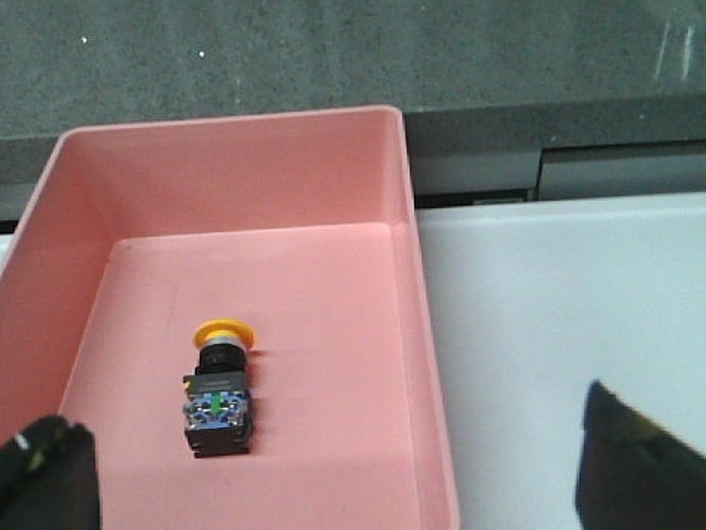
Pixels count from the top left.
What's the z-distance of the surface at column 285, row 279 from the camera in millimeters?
530
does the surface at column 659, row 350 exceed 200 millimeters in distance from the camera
yes
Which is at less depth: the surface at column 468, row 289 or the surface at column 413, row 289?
surface at column 413, row 289
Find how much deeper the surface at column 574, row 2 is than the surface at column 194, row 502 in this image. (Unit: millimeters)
225
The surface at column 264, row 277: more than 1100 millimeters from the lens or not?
no
